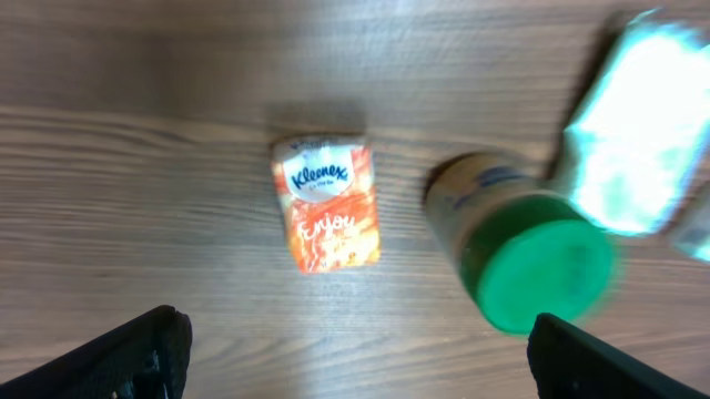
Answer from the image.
[request] Could you tell me whether the orange packet would fit into a gap 0.02 metres wide?
[reply] No
[request] How far does the camera sit from the orange packet (meters)? Round it. Just the number.
[reply] 0.18
